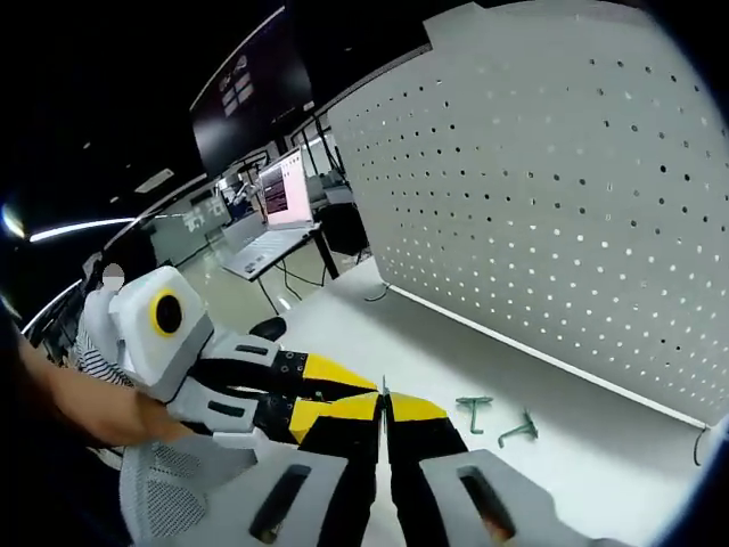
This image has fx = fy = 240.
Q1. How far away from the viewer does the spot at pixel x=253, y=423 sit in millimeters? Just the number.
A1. 100

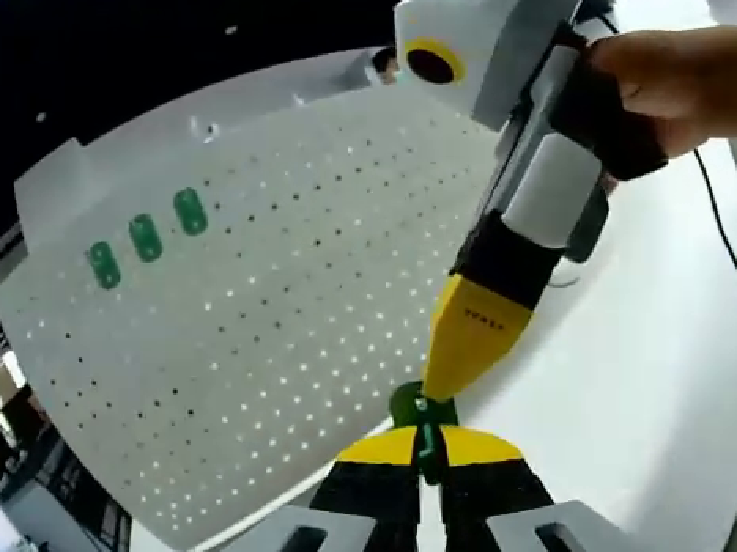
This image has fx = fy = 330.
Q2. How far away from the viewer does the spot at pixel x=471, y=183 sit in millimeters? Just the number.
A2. 430

